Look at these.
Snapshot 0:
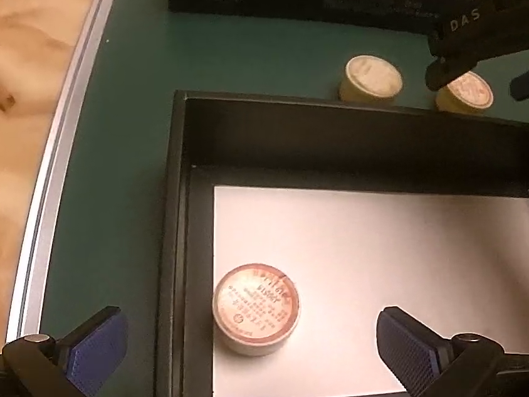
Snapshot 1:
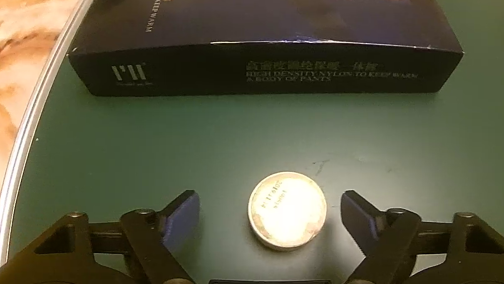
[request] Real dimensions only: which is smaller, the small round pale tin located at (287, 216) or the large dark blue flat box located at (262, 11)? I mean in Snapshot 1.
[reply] The small round pale tin
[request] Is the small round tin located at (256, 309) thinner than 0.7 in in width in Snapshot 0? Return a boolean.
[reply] False
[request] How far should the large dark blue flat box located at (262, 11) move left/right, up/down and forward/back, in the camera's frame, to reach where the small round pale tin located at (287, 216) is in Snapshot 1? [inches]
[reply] 0.5 in to the right / 4.7 in down / 1.5 in back
